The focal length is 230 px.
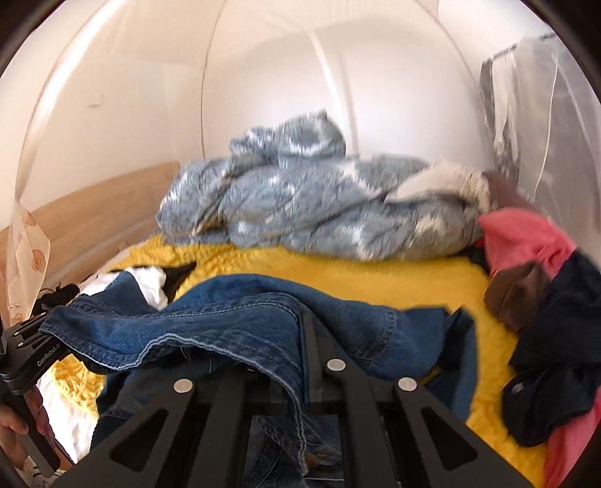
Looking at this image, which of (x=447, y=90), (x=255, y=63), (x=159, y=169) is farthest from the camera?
(x=159, y=169)

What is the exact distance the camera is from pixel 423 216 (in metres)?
0.478

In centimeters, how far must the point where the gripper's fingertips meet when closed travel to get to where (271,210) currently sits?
46.1

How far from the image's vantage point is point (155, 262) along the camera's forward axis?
2.321ft

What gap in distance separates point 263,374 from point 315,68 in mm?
1423

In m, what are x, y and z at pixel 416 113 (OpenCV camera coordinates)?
(0.681, -0.809, 0.963)

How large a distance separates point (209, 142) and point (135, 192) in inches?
22.36

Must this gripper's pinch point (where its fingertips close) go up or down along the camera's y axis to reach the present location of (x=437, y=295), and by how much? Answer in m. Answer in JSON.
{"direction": "down", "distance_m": 0.038}

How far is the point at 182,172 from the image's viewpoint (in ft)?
1.801

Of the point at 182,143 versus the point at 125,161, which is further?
the point at 182,143

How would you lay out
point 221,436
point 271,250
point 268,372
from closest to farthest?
point 221,436, point 268,372, point 271,250

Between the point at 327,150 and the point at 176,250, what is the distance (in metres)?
0.620

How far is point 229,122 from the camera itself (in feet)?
3.975

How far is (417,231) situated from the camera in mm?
470

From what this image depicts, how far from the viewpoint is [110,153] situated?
885mm

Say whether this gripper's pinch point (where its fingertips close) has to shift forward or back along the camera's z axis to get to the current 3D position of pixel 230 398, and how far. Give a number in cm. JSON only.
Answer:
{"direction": "back", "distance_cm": 6.8}

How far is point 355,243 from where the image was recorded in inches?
20.24

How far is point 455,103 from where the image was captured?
0.845 m

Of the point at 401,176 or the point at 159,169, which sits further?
the point at 159,169

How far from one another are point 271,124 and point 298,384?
1.385 meters

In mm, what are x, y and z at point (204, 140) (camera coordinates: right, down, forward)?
(-584, -783, 1294)

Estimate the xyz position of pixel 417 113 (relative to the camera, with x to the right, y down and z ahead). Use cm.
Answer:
(68.8, -81.2, 96.0)

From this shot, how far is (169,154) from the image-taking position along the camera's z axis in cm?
135.6

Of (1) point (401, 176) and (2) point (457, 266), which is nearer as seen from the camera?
(2) point (457, 266)

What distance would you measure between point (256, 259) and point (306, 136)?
1.212 ft

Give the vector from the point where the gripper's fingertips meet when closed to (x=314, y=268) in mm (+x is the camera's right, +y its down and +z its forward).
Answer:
(51, -13, 432)

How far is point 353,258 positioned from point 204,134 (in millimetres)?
1320
